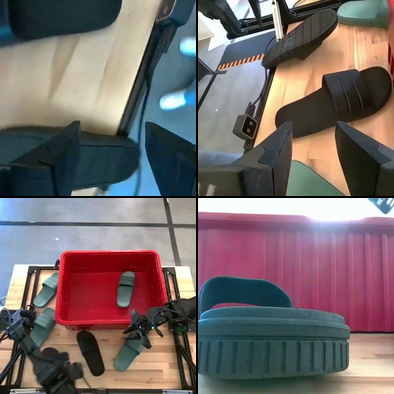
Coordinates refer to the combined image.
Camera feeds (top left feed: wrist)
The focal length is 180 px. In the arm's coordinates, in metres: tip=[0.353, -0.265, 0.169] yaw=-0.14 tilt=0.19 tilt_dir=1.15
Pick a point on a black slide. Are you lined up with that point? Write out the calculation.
Black slide: at (104, 156)
Spot straight below the gripper: (100, 94)
Offset right in the picture ≈ 0.002 m
Offset up in the picture ≈ -0.088 m
Picture right, in the arm's axes = (cos(yaw), sin(yaw)) = (cos(-0.14), sin(-0.14)) = (0.990, -0.140)
Picture up, in the arm's axes = (-sin(yaw), cos(yaw)) = (0.140, 0.990)
Move = offset right × picture right + offset up × picture up = 0.002 × (0.990, -0.140) + (-0.088) × (0.140, 0.990) = (-0.010, -0.087) m
Goal = tip + move = (0.353, -0.265) + (-0.010, -0.087) = (0.343, -0.352) m
Length of the move = √((-0.010)² + (-0.087)²) = 0.088 m
Lined up (within 0.02 m)? 0.088 ≥ 0.02, so no
